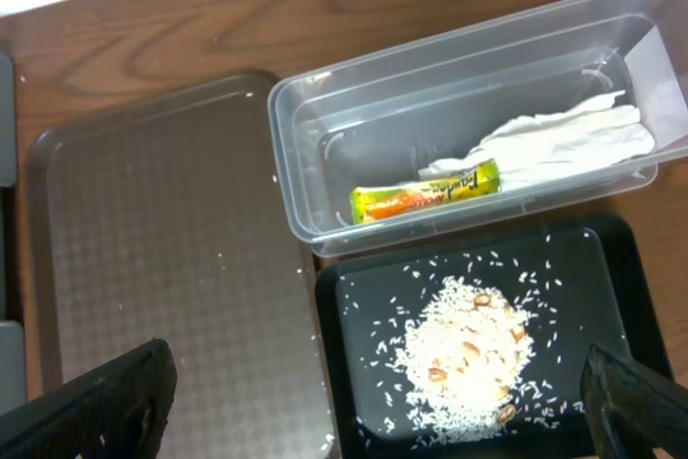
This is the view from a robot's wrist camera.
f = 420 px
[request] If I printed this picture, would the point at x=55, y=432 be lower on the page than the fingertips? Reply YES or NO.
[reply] YES
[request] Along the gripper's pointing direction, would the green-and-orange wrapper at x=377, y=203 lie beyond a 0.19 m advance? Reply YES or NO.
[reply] YES
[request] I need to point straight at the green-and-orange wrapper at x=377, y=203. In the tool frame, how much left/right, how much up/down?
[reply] 0.003 m right and 0.063 m down
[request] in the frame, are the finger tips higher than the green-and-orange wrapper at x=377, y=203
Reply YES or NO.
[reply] NO
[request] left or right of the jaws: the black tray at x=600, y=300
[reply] right
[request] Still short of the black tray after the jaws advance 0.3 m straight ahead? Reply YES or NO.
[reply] NO
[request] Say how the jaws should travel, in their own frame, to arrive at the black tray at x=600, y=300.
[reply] 0.199 m right, 0.137 m down and 0.232 m forward
